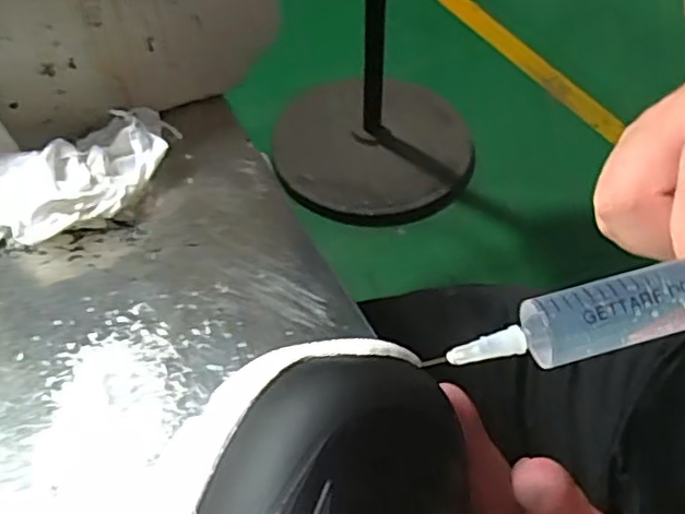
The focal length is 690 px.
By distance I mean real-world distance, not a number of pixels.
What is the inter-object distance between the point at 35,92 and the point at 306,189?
0.937 metres

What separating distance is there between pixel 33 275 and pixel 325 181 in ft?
3.236

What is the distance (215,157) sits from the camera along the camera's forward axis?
0.395m

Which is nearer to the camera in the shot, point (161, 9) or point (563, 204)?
point (161, 9)

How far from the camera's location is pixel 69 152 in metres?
0.357

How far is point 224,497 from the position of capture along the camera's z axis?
0.140 meters

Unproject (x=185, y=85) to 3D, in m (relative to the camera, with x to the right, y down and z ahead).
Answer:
(-0.094, -0.102, 0.411)

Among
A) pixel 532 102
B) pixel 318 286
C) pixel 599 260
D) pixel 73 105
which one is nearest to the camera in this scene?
pixel 318 286

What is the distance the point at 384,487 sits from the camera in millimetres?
143

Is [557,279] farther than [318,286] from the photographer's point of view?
Yes

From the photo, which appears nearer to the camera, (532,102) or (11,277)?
(11,277)

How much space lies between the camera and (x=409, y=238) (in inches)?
50.50

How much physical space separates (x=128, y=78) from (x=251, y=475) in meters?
0.308

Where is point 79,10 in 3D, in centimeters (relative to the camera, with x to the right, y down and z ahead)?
(-13.3, -12.5, 34.8)

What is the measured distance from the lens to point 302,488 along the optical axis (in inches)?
5.28

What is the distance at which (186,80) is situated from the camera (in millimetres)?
409

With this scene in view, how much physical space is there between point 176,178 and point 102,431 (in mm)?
152

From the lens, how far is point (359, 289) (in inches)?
49.61

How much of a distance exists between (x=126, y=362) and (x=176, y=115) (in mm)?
168

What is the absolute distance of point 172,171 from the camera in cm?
38.9

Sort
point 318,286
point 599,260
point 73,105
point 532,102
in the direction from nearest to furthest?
point 318,286 < point 73,105 < point 599,260 < point 532,102

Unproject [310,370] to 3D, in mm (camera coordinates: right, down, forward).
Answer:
(-7, 24, 148)

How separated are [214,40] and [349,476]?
32.1 cm
